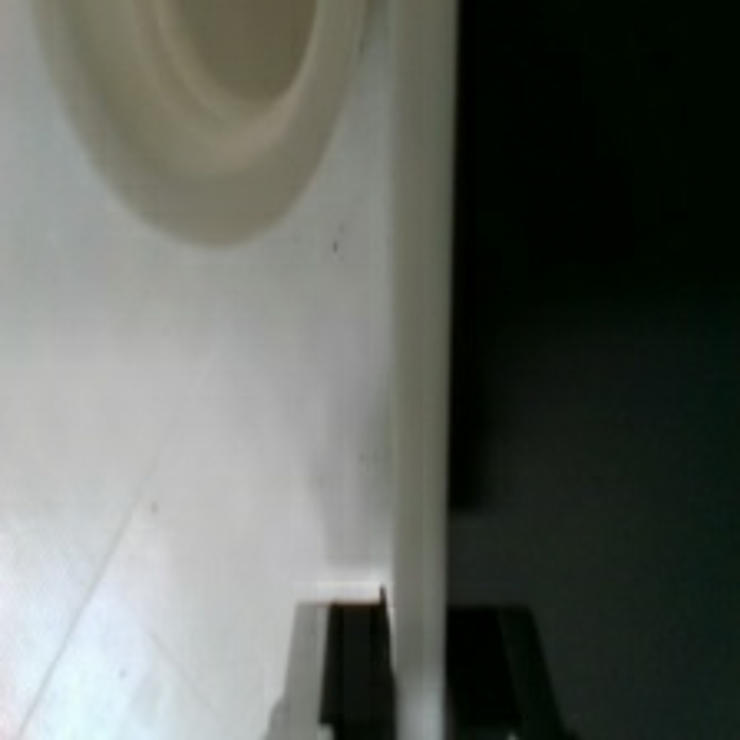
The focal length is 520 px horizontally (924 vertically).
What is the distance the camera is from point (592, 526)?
0.362 ft

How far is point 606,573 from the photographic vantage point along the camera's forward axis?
11.3 centimetres

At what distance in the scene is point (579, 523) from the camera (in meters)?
0.110

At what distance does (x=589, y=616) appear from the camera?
11.5cm

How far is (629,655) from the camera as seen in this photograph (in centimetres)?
11.7
